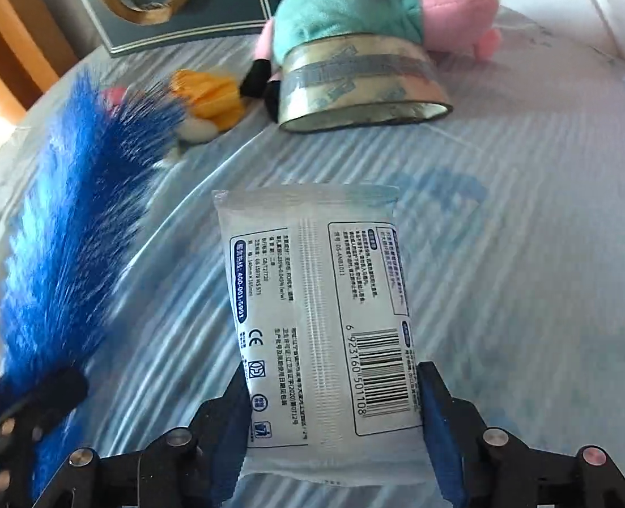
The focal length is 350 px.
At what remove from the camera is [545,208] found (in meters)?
0.173

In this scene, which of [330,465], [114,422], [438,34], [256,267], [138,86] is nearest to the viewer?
[330,465]

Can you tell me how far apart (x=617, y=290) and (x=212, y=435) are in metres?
0.211

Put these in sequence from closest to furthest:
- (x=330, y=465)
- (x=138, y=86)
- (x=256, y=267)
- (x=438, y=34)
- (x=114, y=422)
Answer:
(x=330, y=465), (x=256, y=267), (x=114, y=422), (x=438, y=34), (x=138, y=86)

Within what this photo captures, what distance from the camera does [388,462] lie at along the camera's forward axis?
0.093 m

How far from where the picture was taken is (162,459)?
6.4 cm

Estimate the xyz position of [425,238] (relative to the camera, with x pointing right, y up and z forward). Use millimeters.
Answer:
(59, 9, 178)

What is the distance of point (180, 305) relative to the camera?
0.184 m

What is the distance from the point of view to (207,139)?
0.235 meters

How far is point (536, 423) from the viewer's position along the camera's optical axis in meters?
0.125

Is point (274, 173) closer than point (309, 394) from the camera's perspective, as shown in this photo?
No

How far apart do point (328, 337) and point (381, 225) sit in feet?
0.156

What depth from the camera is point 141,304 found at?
187mm

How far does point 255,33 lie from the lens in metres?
0.316

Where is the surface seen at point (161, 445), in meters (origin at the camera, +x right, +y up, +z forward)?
(-0.037, -0.045, 0.069)

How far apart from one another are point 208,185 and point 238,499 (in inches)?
7.18

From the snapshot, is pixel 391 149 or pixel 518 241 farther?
pixel 391 149

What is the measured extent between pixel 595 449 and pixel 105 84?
1.679 ft

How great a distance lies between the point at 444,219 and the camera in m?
0.181

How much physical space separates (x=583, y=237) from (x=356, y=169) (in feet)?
0.477

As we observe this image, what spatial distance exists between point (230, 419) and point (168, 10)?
397 millimetres

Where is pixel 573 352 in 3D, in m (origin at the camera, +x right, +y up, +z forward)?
(0.132, -0.048, 0.135)

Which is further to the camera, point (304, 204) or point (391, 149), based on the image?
point (391, 149)
